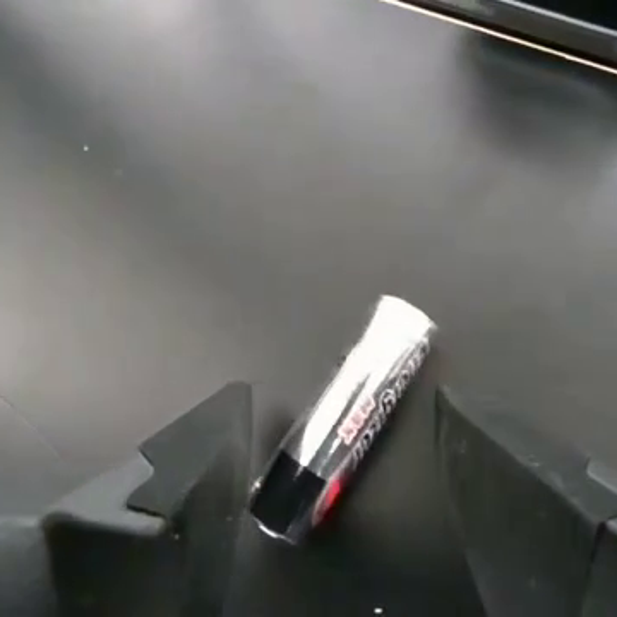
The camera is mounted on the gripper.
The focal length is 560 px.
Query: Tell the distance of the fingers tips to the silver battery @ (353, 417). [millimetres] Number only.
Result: 8
